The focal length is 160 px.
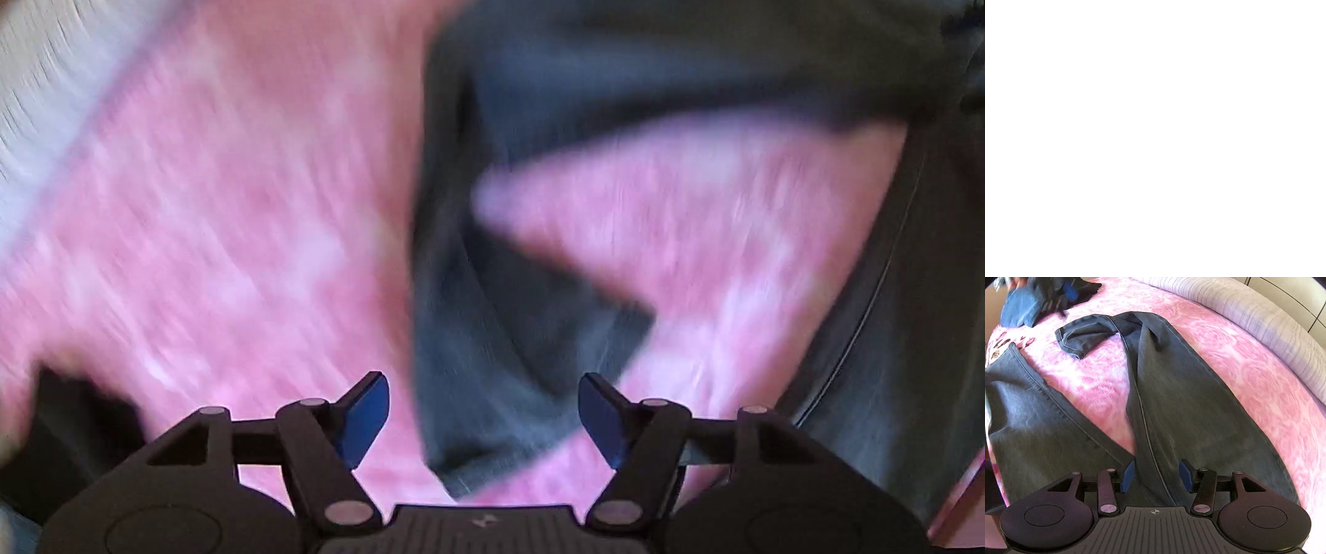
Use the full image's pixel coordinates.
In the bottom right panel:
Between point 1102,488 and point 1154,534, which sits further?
point 1102,488

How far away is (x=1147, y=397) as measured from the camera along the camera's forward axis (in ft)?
0.83

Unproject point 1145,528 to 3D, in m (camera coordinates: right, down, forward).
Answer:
(-0.002, 0.036, 0.047)

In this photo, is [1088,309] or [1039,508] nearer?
[1039,508]

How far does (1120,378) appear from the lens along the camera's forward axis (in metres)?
0.28

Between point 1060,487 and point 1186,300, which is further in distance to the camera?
point 1186,300

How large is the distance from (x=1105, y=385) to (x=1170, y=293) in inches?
22.25

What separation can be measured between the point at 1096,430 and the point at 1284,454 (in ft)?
1.20

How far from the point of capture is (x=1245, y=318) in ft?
1.32

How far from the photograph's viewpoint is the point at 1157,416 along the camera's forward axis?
242mm

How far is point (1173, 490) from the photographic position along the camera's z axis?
0.634ft

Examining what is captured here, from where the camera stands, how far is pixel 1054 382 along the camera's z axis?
0.27 m

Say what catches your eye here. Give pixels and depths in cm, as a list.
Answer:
- grey jeans (1187, 409): 25.6 cm

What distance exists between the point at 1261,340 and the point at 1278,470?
46.3 cm

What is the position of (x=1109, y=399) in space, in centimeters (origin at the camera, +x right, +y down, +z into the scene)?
(-6.8, -4.5, 25.9)

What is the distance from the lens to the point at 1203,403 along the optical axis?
0.872 feet

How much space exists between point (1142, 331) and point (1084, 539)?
0.38 m

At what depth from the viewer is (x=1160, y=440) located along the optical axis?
8.82 inches
